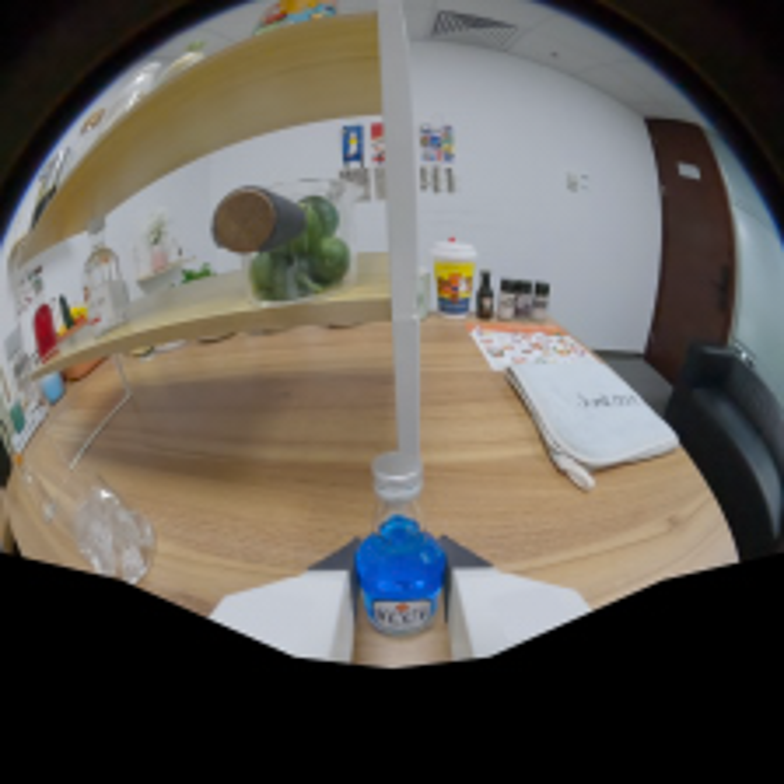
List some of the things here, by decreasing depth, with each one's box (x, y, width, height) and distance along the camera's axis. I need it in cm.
dark glass bottle: [476, 270, 18, 48], 56.2 cm
small spice jar: [497, 280, 21, 42], 56.2 cm
small spice jar: [514, 280, 18, 38], 56.0 cm
small spice jar: [532, 280, 18, 42], 55.3 cm
white fabric pouch: [508, 357, 171, 133], 26.9 cm
wooden shelf: [32, 256, 360, 122], 14.3 cm
green fruit: [308, 238, 42, 46], 12.7 cm
clear glass: [242, 178, 118, 126], 12.3 cm
green fruit: [248, 252, 25, 46], 11.8 cm
green fruit: [301, 196, 39, 42], 11.4 cm
dark cylindrical container: [214, 186, 90, 66], 6.4 cm

